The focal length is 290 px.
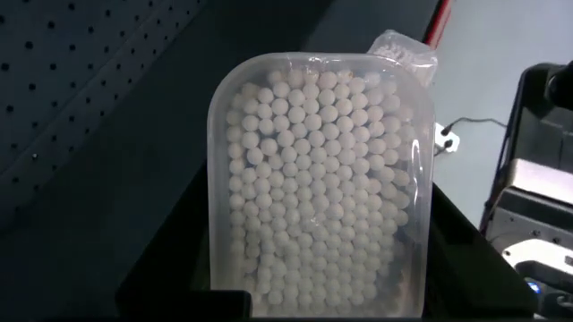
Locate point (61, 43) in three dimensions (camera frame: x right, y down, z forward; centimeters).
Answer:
(-19.3, -10.5, 25.0)

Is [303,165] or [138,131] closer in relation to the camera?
[303,165]

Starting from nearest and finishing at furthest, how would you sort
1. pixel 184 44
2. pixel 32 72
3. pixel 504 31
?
pixel 32 72 → pixel 184 44 → pixel 504 31

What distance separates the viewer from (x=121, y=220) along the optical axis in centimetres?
29.9

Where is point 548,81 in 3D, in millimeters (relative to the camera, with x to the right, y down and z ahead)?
(457, -146, 504)

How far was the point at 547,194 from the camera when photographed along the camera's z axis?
0.43m

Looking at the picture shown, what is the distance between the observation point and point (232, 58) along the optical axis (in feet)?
1.23

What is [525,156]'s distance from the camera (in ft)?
1.54

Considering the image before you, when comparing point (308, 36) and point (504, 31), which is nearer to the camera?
point (308, 36)

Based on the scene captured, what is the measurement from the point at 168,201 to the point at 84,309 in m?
0.12

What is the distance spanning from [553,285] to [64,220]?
2.020 feet

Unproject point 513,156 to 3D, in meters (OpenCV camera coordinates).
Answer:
(0.375, -0.016, 0.476)

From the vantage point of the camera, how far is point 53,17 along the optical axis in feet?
0.78

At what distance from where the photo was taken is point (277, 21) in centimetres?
40.0

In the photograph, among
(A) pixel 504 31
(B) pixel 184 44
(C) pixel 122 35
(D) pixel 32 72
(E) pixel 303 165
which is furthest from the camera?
(A) pixel 504 31

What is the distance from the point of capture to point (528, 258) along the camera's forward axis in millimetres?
414

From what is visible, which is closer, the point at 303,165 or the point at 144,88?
the point at 303,165

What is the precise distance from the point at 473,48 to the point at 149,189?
4.612 ft

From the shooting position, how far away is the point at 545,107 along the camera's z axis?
495 mm

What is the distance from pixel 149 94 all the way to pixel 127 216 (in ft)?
0.48

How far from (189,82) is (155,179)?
127 mm

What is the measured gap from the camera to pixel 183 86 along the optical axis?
0.36 meters

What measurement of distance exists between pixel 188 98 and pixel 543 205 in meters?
0.52
